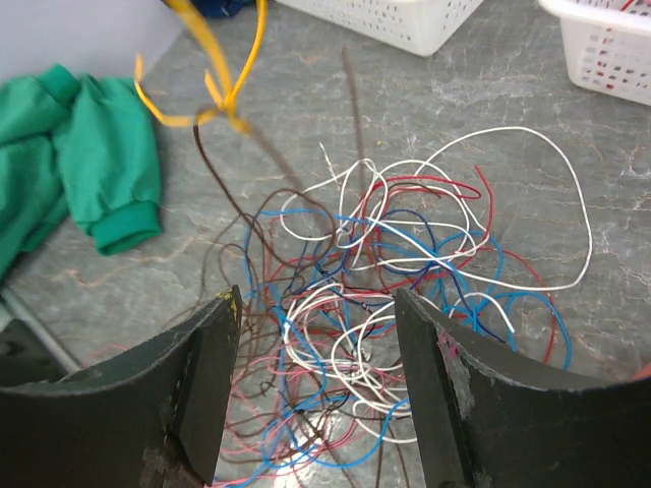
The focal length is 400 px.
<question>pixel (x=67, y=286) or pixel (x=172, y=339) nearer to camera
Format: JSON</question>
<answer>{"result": "pixel (x=172, y=339)"}</answer>
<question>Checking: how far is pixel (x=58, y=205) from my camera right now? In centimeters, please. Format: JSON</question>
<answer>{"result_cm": 51}</answer>
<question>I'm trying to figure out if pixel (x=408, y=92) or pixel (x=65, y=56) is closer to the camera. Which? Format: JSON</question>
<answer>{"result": "pixel (x=408, y=92)"}</answer>
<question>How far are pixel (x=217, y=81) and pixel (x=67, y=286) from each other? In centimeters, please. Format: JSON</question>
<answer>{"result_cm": 32}</answer>
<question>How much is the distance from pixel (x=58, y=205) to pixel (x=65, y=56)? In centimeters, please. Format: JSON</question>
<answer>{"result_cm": 24}</answer>
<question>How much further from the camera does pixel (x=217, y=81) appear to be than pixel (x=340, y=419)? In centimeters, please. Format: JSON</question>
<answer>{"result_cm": 23}</answer>
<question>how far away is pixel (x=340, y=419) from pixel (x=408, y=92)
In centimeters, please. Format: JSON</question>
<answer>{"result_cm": 33}</answer>
